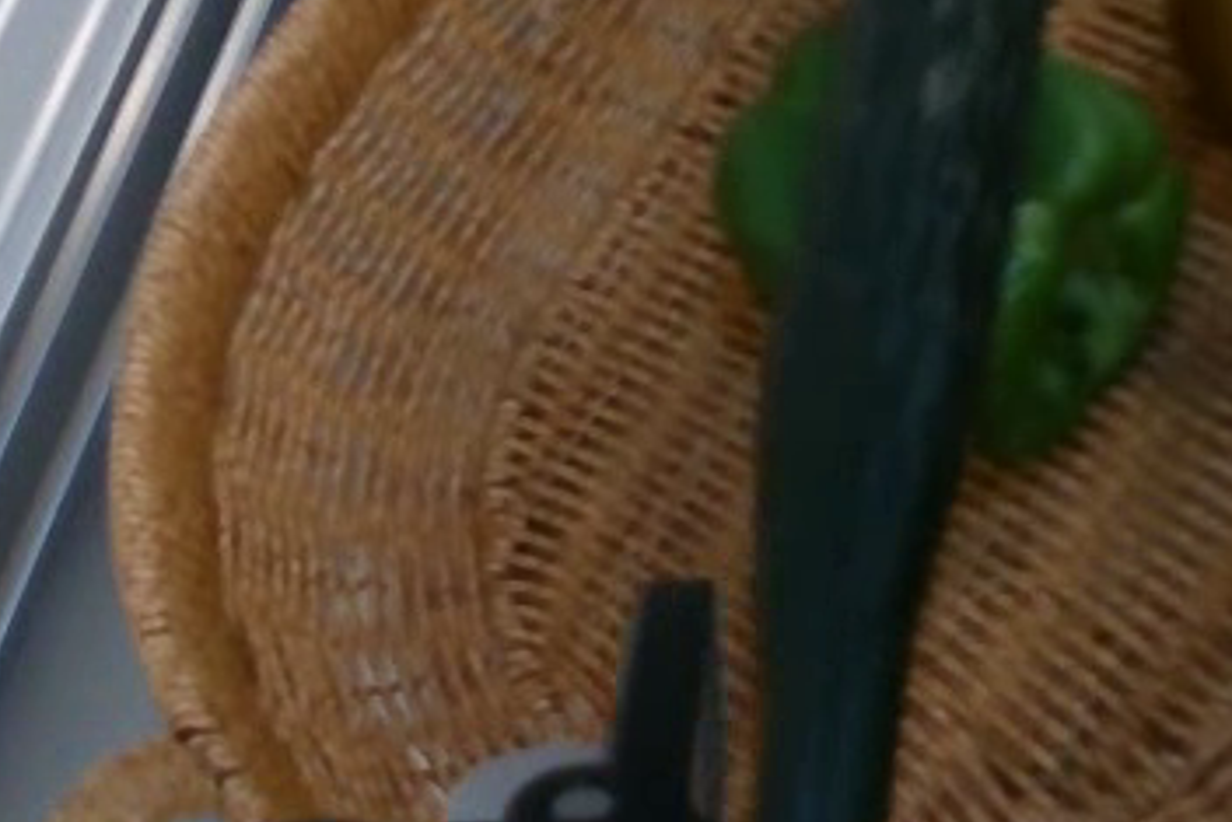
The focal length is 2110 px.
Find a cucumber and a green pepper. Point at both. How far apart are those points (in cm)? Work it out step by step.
Cucumber: at (897, 351), depth ≈ 32.2 cm
Green pepper: at (1100, 222), depth ≈ 37.3 cm
Difference in the image plane ≈ 4.4 cm
Depth difference = 37.3 − 32.2 = 5.1 cm
Total distance = √(difference in the image plane² + depth difference²) = √(4.4² + 5.1²) = 6.7 cm
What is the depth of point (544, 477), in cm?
43.4
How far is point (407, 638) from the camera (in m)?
0.414
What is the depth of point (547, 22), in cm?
45.6
